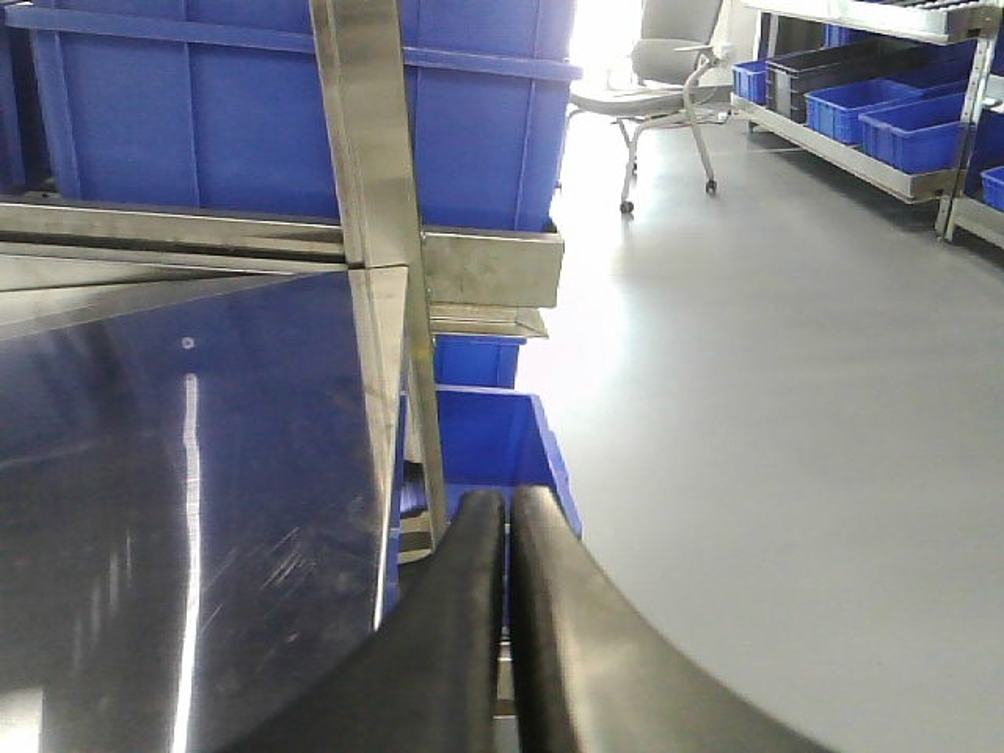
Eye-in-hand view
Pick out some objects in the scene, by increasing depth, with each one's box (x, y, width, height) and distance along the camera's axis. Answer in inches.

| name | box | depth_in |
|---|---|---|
| blue plastic bin | [8, 5, 571, 226] | 26.9 |
| metal shelf rack | [0, 0, 563, 541] | 29.3 |
| blue plastic bin | [402, 387, 180, 148] | 51.9 |
| blue plastic bin | [980, 166, 24, 44] | 102.9 |
| blue plastic bin | [860, 94, 103, 80] | 111.7 |
| blue plastic bin | [806, 78, 115, 66] | 132.1 |
| gray office chair | [566, 0, 156, 213] | 136.1 |

